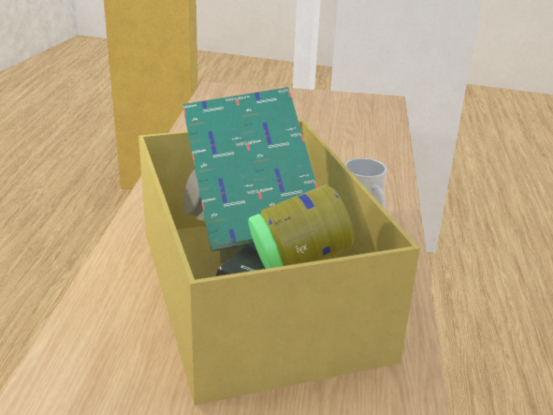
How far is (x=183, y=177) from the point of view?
1.045 m

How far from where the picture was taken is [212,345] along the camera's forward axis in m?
0.732

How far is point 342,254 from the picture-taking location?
0.966 meters

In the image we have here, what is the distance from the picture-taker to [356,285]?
0.754m

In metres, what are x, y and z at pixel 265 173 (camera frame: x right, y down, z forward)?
(-0.015, -0.044, 0.885)

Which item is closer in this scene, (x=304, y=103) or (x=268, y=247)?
(x=268, y=247)

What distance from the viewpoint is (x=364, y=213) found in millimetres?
876

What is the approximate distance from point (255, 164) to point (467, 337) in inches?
57.78

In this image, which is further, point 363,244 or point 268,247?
point 363,244

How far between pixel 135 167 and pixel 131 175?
1.80 inches

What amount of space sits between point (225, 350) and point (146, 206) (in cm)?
34.5

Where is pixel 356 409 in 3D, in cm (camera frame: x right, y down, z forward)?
(9.2, 23.0, 77.1)

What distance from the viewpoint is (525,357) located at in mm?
2064

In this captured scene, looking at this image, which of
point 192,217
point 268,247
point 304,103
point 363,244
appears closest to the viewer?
point 268,247

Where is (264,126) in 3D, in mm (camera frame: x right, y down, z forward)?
(-17, -109, 920)

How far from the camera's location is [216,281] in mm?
691

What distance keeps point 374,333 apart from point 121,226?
1.597 feet

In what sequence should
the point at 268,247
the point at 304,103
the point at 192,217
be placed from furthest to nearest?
the point at 304,103 → the point at 192,217 → the point at 268,247

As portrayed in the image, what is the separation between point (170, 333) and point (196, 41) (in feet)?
6.440

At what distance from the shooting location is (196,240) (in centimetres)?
106.2

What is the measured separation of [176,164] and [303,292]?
15.02 inches

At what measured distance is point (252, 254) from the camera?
2.820 ft
